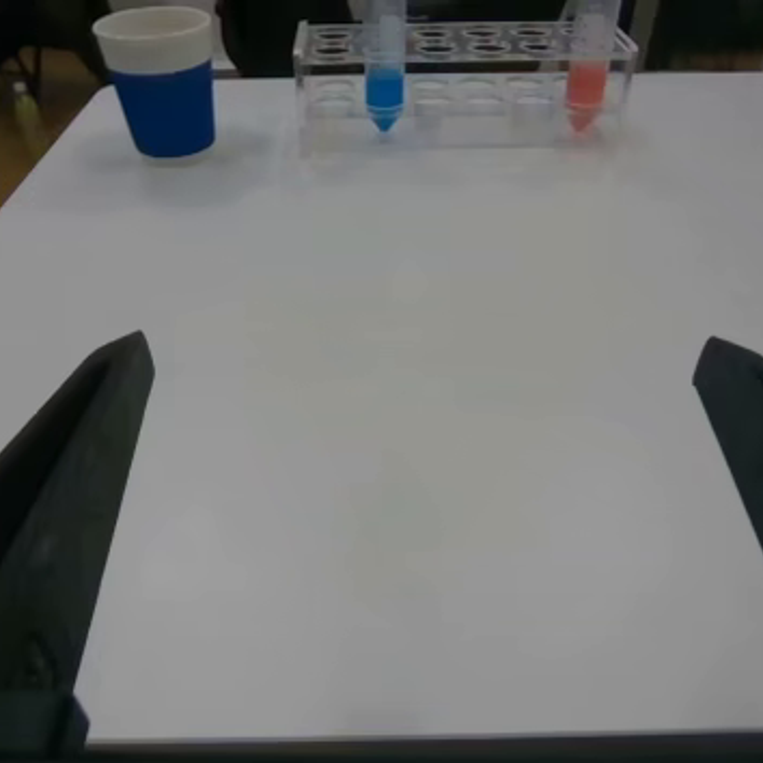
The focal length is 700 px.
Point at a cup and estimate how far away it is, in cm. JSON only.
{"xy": [154, 39], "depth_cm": 43.5}
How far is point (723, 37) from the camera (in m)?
2.929
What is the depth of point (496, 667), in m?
0.228
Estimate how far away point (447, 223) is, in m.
0.439
